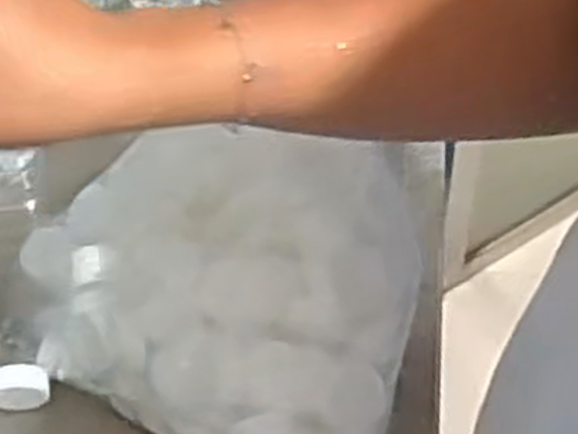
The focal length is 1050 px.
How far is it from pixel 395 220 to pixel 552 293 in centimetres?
15.9

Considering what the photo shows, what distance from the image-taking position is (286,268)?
1.650 feet

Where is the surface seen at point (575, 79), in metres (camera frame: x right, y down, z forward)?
(0.125, -0.060, 0.455)

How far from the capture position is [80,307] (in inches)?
20.68

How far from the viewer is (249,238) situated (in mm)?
515

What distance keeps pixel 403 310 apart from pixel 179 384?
0.372 feet

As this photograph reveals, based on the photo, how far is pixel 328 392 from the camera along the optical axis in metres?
0.496

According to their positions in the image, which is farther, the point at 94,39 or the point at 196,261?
the point at 196,261

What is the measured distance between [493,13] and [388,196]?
0.392ft

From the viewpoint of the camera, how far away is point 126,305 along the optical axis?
52.2 centimetres

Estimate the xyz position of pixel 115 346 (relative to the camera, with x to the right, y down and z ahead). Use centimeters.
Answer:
(-8.6, 6.4, 52.1)

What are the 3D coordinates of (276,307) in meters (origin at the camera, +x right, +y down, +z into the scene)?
(-0.006, 0.043, 0.498)

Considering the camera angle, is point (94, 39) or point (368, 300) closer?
point (94, 39)

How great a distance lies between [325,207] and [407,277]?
0.172 ft

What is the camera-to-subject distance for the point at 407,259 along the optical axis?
512 millimetres

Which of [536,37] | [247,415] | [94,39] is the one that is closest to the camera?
[94,39]

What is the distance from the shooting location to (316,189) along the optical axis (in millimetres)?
516

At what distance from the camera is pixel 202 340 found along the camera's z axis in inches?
20.04

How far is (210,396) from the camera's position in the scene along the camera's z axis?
50.3 cm

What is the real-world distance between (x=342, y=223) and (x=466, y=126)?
83 mm

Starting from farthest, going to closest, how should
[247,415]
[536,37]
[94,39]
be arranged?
1. [247,415]
2. [536,37]
3. [94,39]

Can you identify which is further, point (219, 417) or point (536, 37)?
point (219, 417)

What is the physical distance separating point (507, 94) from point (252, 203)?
140 mm
